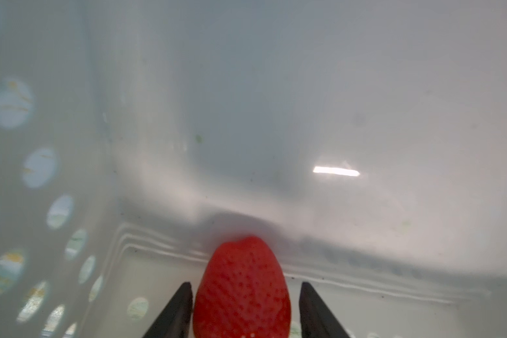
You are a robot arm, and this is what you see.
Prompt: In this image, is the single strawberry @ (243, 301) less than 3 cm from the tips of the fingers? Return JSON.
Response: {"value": true}

